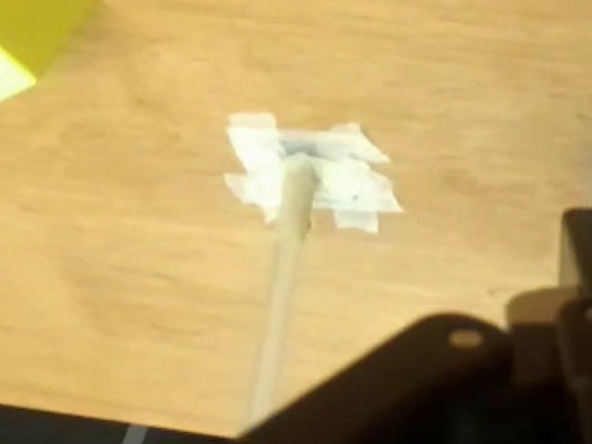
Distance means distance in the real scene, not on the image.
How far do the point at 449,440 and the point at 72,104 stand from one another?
0.18m

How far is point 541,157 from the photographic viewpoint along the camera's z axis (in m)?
0.24

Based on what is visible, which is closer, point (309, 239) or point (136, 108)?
point (136, 108)

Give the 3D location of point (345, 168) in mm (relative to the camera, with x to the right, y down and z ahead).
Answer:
(14, -15, 259)

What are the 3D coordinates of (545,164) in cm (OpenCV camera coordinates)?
(6.4, -1.5, 23.9)

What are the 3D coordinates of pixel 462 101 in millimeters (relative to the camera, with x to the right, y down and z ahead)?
(41, -29, 230)

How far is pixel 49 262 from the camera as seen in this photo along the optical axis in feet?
1.11

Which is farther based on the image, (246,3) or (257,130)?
(257,130)

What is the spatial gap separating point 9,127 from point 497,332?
0.20 meters

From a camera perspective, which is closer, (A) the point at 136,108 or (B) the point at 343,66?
(B) the point at 343,66

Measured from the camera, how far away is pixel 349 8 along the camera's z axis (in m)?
0.22

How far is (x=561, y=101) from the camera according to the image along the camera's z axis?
0.725 ft

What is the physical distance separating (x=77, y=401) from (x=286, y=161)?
199mm

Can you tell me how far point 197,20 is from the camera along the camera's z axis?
23.3 centimetres

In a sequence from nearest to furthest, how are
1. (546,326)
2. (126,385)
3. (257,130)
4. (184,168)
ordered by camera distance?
1. (546,326)
2. (257,130)
3. (184,168)
4. (126,385)

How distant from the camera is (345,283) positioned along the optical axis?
11.94 inches

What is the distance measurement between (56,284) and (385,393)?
25.5 cm

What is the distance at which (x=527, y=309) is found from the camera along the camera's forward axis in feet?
0.46

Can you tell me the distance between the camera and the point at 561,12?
201 mm

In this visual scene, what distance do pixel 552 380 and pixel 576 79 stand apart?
11.4cm

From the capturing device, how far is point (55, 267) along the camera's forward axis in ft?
1.11

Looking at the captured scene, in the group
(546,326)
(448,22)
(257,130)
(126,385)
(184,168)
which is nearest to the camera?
(546,326)

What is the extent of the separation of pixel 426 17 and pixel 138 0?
0.226 feet
